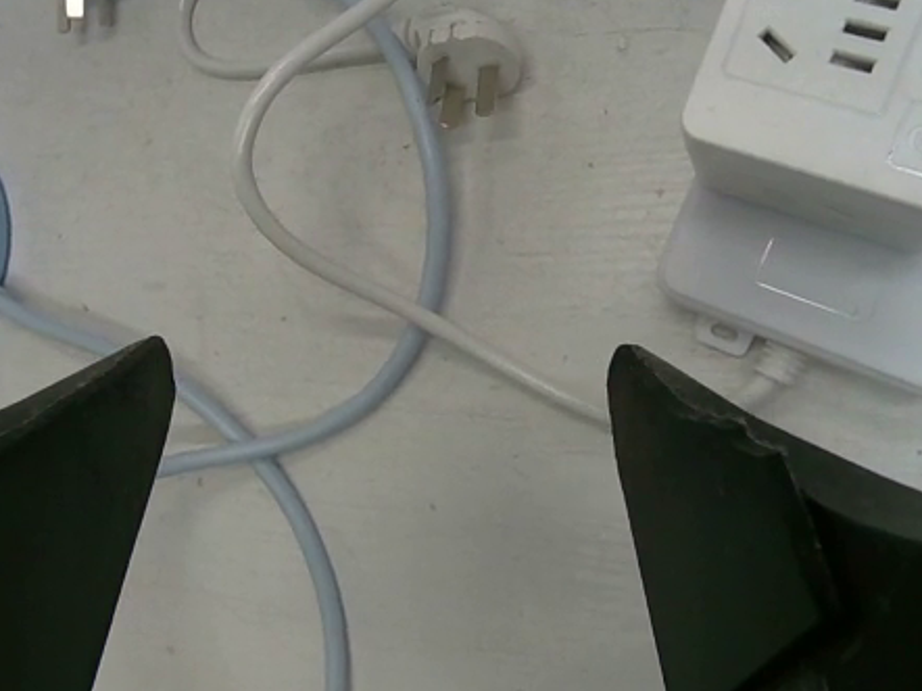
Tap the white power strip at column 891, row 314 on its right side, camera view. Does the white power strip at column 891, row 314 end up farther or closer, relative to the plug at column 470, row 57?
Closer
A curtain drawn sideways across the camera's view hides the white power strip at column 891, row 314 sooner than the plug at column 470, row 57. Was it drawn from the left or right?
Right
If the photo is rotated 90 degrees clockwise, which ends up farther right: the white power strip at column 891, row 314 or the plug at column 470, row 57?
The plug
